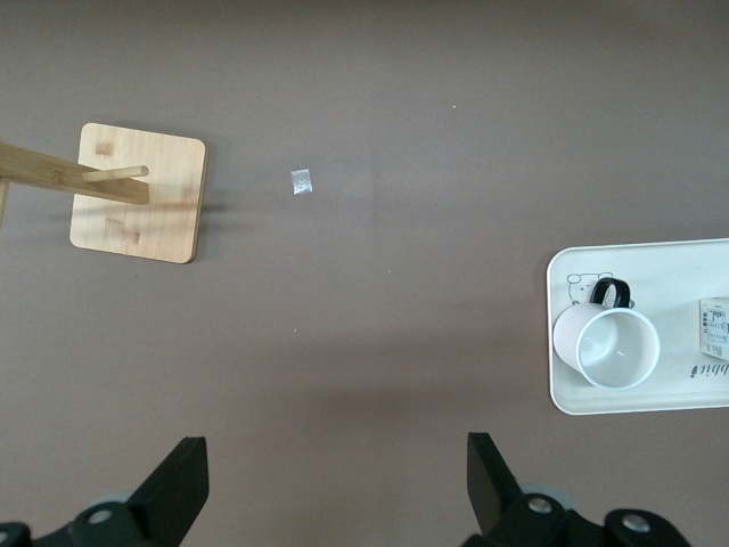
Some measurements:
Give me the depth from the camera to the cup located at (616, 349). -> 56.0 cm
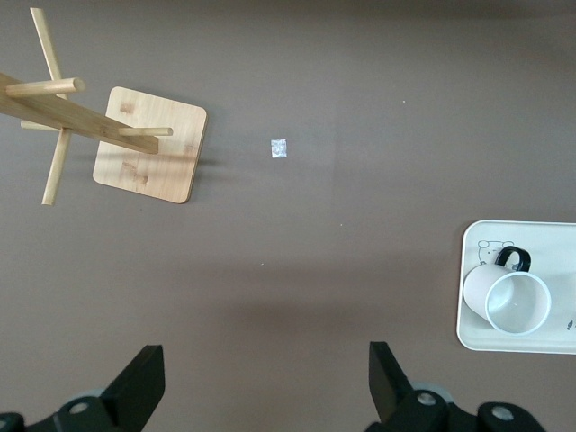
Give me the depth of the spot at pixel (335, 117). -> 56.7 cm
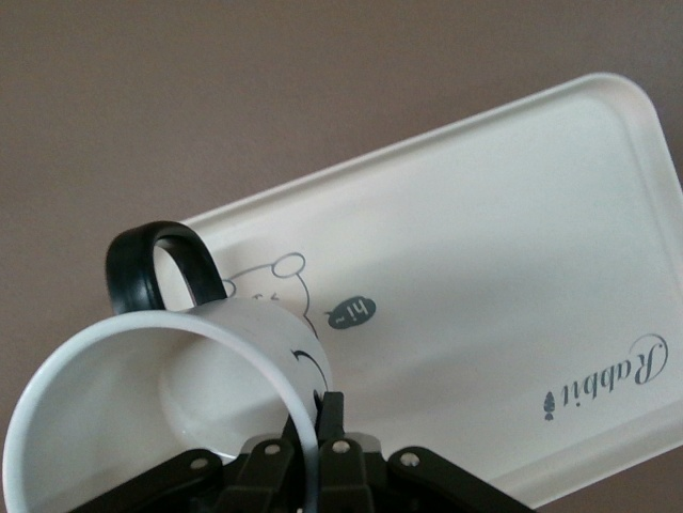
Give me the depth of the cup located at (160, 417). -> 16.9 cm
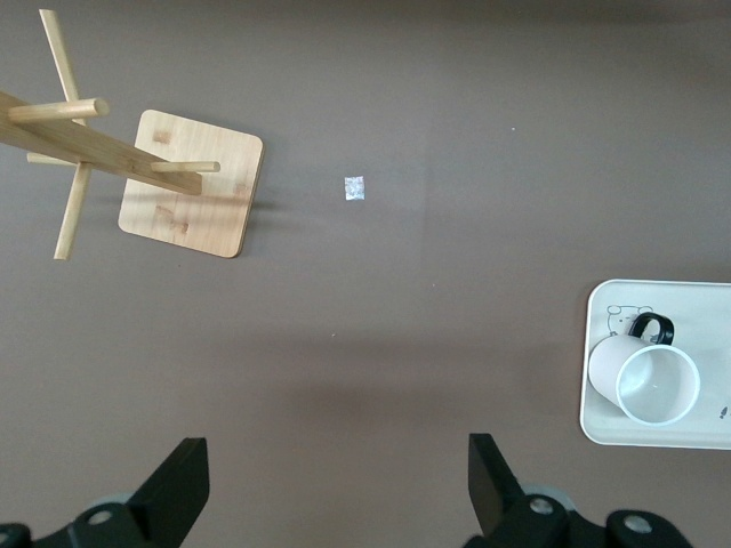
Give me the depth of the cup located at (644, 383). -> 57.1 cm
